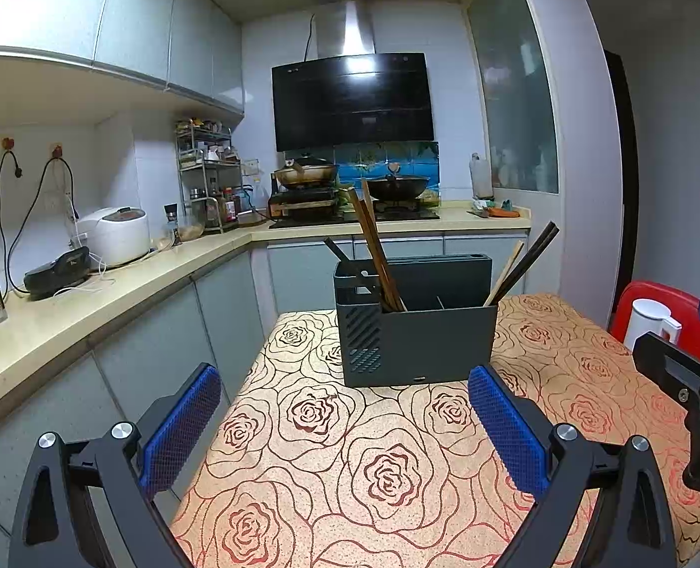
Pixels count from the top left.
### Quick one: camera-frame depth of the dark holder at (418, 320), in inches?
14.8 in

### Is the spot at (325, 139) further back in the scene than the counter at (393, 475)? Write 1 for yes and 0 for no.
1

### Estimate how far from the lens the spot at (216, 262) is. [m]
0.998 m

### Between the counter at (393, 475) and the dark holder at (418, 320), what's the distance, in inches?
7.4 in

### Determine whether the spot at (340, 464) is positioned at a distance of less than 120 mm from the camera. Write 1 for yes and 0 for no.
0

